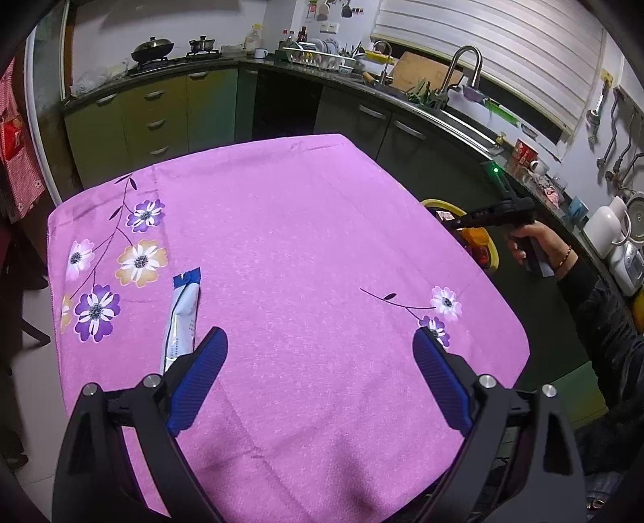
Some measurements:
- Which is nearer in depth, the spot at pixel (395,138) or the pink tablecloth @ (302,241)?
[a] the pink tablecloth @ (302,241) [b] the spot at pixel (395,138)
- a
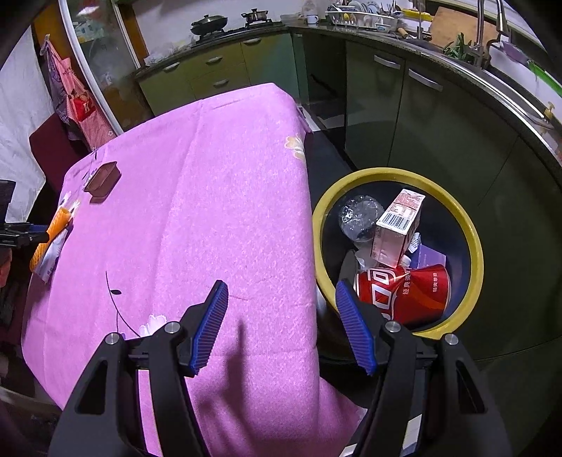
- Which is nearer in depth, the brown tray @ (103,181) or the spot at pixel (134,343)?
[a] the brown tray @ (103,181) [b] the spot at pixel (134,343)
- b
